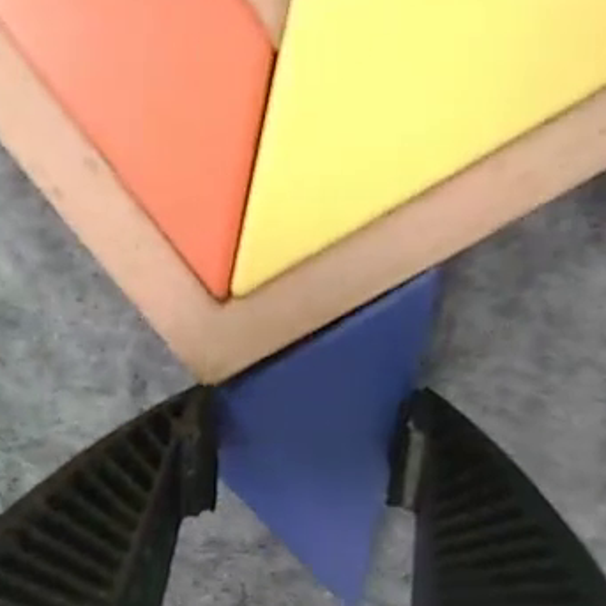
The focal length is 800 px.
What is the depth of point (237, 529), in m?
0.141
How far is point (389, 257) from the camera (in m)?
0.106
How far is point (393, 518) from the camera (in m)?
0.136
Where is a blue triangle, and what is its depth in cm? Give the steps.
Position in the image: (310, 419)
Edge pixels: (219, 390), (390, 435)
Size in the image = √((390 - 219)² + (435 - 390)²) = 177 px
Real size ≈ 2.6 cm
Depth = focal length × real size / size in the image = 800 × 2.6 / 177 = 11.8 cm
